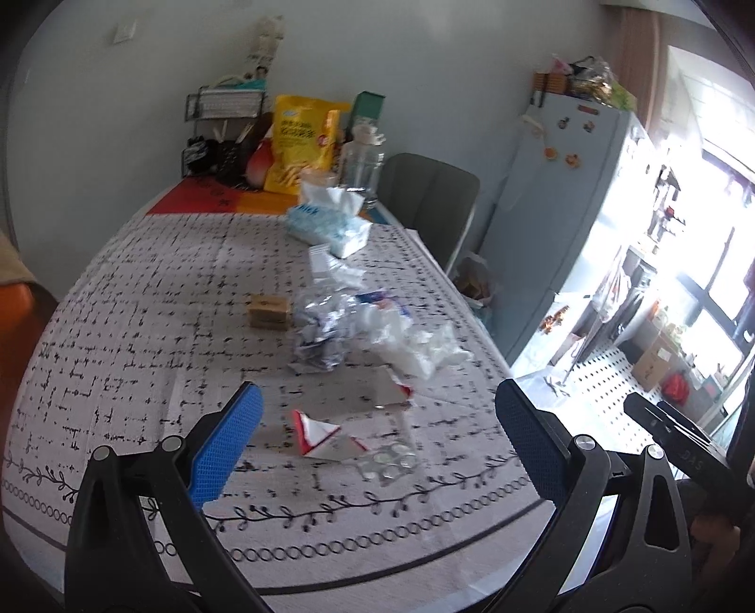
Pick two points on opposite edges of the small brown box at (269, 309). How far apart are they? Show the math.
Physical size: about 4.0 cm
Endpoints: (268, 329), (270, 295)
Apparent size = sqrt((270 - 268)^2 + (329 - 295)^2) = 34 px
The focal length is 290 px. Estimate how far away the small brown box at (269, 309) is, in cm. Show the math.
Depth = focal length * physical size / apparent size = 290 * 4.0 / 34 = 34.1 cm
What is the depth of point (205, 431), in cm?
7.2
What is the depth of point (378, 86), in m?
0.86
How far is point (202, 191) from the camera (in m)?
0.65
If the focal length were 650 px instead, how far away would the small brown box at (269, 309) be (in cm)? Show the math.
Depth = focal length * physical size / apparent size = 650 * 4.0 / 34 = 76.5 cm
